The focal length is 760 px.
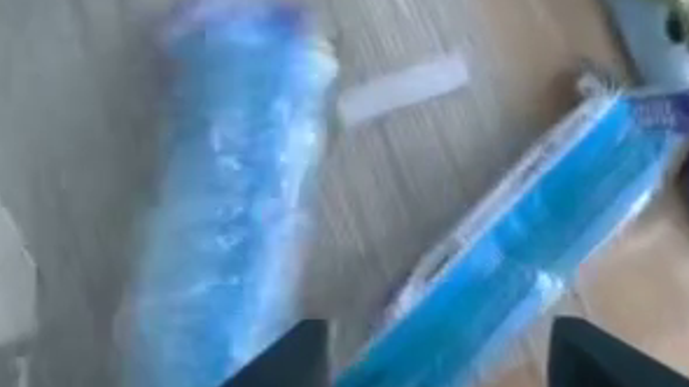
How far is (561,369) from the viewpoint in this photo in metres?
0.10

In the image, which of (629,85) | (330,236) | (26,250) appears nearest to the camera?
(26,250)

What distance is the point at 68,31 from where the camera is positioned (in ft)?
0.59

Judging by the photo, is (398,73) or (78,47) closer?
(78,47)

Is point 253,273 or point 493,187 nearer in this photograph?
point 253,273

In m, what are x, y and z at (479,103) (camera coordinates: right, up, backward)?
(0.038, 0.025, -0.210)

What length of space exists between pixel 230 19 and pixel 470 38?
67 millimetres

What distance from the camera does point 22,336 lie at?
0.547 feet

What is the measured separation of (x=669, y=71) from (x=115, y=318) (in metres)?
0.16

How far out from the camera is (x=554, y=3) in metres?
0.22

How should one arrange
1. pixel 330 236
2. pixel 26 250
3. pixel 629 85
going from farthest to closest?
pixel 629 85, pixel 330 236, pixel 26 250

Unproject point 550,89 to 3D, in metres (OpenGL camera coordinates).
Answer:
(0.059, 0.030, -0.218)

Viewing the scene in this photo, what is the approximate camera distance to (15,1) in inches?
7.04

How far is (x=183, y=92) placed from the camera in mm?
186

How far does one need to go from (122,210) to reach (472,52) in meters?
0.10

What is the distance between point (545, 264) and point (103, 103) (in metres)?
0.11

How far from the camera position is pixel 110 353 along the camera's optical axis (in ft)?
0.56

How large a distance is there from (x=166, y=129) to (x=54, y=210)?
1.25 inches

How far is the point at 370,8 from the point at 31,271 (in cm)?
10.8

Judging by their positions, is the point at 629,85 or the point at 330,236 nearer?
the point at 330,236

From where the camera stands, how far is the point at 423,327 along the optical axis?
177 mm

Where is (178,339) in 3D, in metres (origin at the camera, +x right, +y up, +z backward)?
(-0.038, -0.034, -0.174)

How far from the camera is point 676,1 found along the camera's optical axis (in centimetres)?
20.9
